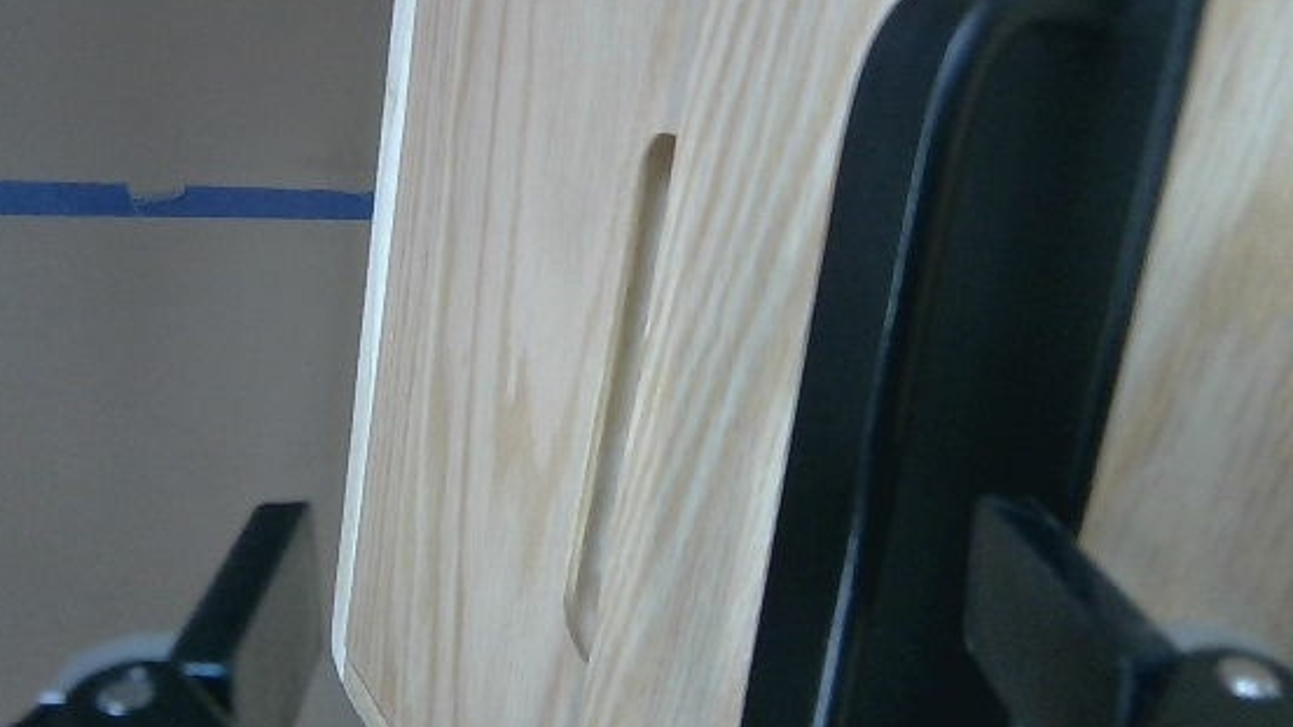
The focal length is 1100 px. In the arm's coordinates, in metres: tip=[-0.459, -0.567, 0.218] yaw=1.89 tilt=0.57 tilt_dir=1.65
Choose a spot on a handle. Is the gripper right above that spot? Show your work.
Handle: pixel (943, 412)
Spot straight below the gripper: (240, 195)
Gap right in the image: about 0.023 m
Gap up in the image: about 0.026 m (measured parallel to the ground, though from here the point appears below the landing spot)
Image right, in the arm's axes = (cos(yaw), sin(yaw)) = (cos(1.89), sin(1.89)) = (-0.314, 0.949)
Image up, in the arm's axes = (-sin(yaw), cos(yaw)) = (-0.949, -0.314)
Move = gap right * image right + gap up * image up = 0.023 * (-0.314, 0.949) + 0.026 * (-0.949, -0.314) = (-0.032, 0.014) m
Target = tip + move = (-0.459, -0.567) + (-0.032, 0.014) = (-0.491, -0.553) m
Distance to move = sqrt((-0.032)^2 + 0.014^2) = 0.035 m
Lined up (within 0.02 m)? 0.035 >= 0.02, so no
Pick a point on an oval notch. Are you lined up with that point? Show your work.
Oval notch: pixel (616, 412)
Spot straight below the gripper: (240, 195)
Gap right in the image: about 0.039 m
Gap up in the image: about -0.020 m
Image right, in the arm's axes = (cos(yaw), sin(yaw)) = (cos(1.89), sin(1.89)) = (-0.314, 0.949)
Image up, in the arm's axes = (-sin(yaw), cos(yaw)) = (-0.949, -0.314)
Move = gap right * image right + gap up * image up = 0.039 * (-0.314, 0.949) + (-0.020) * (-0.949, -0.314) = (0.007, 0.043) m
Target = tip + move = (-0.459, -0.567) + (0.007, 0.043) = (-0.452, -0.524) m
Distance to move = sqrt(0.007^2 + 0.043^2) = 0.044 m
Lined up (within 0.02 m)? 0.044 >= 0.02, so no
